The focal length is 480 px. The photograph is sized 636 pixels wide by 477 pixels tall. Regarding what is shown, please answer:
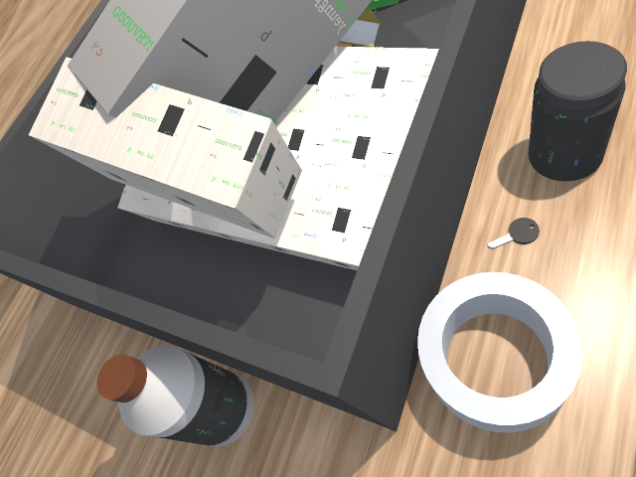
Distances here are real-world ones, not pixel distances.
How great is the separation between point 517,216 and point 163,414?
13.38 inches

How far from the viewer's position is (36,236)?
49.1 centimetres

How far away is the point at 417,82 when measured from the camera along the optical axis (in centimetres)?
41.1

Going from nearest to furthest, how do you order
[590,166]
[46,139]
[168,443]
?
1. [46,139]
2. [590,166]
3. [168,443]

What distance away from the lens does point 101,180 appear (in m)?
0.547

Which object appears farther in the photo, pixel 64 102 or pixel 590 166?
pixel 590 166

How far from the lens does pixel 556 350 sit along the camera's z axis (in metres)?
0.333

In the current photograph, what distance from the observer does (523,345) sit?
386 millimetres

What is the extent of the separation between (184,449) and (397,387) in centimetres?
21.5

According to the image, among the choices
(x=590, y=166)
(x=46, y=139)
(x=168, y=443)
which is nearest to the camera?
(x=46, y=139)

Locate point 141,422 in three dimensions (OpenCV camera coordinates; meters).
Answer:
(-0.125, 0.130, 0.338)

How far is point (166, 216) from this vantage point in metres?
0.492

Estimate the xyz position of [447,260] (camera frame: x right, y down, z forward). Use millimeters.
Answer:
(118, 20, 437)

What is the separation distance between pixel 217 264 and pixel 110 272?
14.2 cm

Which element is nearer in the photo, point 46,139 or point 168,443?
point 46,139

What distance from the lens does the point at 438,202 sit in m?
0.359

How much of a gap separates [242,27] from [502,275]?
26.8 centimetres

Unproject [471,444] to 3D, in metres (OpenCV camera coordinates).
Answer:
(0.118, 0.158, 0.366)

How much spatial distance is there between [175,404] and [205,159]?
174 mm

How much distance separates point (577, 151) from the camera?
392mm

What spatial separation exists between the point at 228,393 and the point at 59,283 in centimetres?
15.5

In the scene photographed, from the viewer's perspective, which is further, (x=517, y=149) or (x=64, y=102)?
(x=517, y=149)

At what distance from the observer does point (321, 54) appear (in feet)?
1.392
